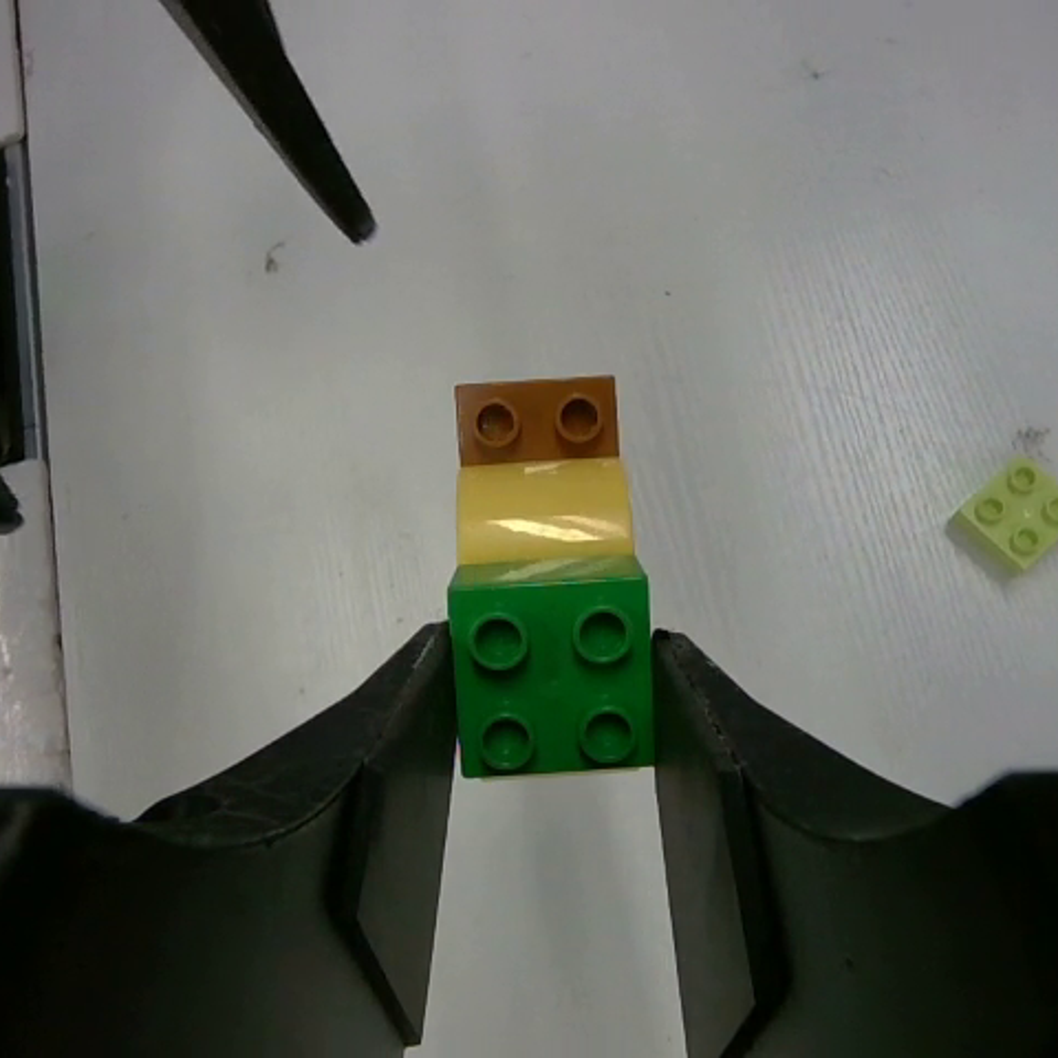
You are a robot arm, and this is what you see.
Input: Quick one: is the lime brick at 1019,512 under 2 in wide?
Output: Yes
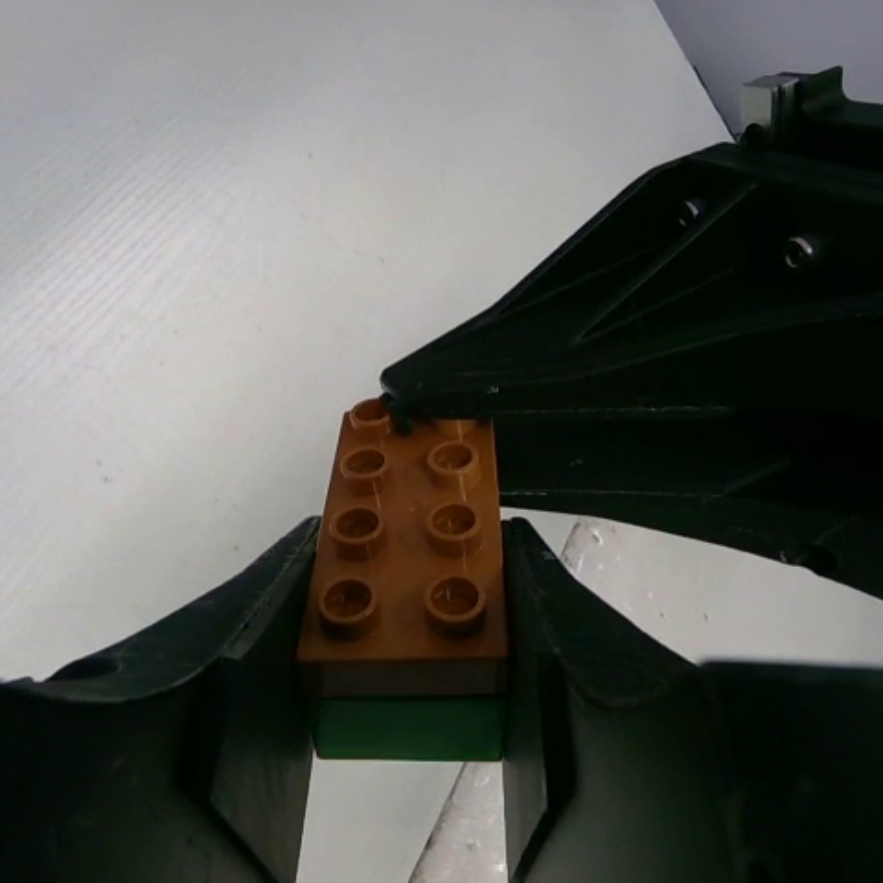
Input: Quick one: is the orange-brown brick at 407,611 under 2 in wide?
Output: Yes
